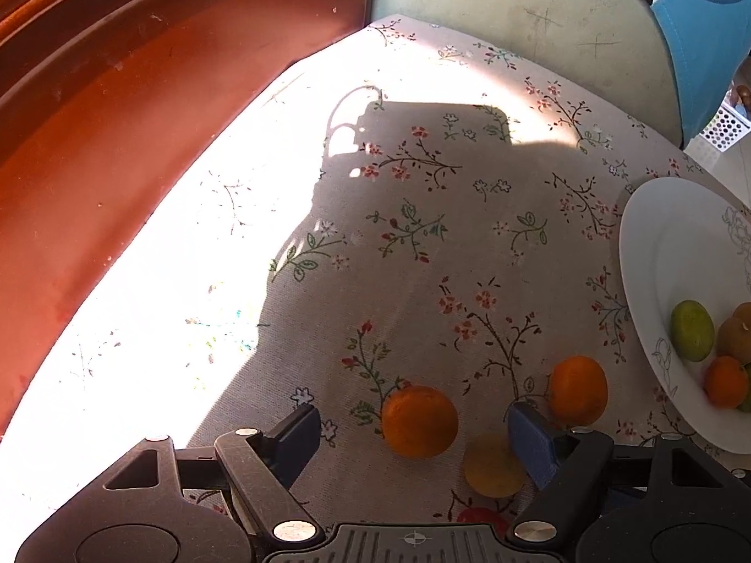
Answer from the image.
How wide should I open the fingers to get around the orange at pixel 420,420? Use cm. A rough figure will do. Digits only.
3

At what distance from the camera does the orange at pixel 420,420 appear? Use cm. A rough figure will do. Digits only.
16

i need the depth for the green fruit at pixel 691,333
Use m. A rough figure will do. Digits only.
0.19

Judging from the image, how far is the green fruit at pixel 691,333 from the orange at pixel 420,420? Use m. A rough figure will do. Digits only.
0.16

